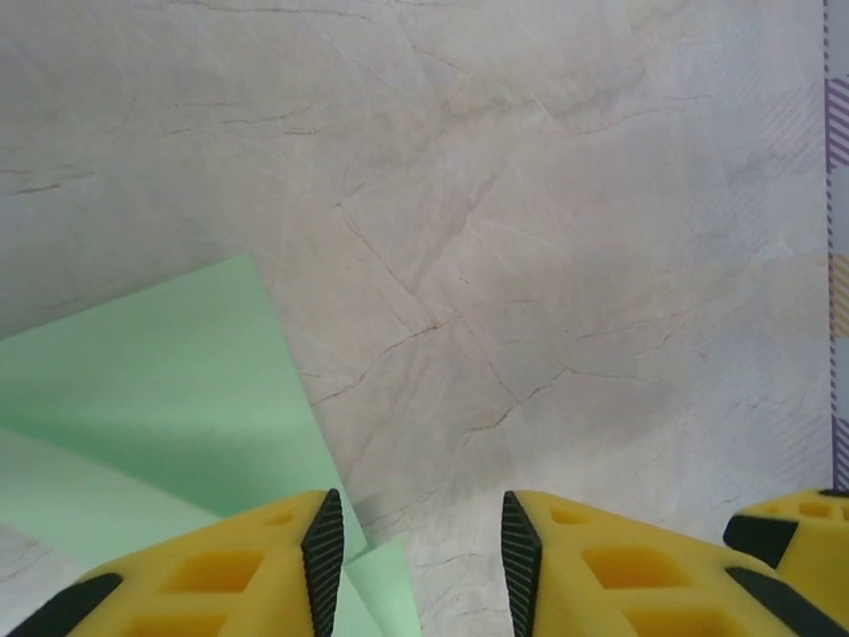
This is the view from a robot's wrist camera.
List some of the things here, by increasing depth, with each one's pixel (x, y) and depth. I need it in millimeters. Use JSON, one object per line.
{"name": "green paper sheet", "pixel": [93, 514], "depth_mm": 131}
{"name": "green paper sheet", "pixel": [189, 388], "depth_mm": 144}
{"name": "green paper sheet", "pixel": [377, 575], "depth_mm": 184}

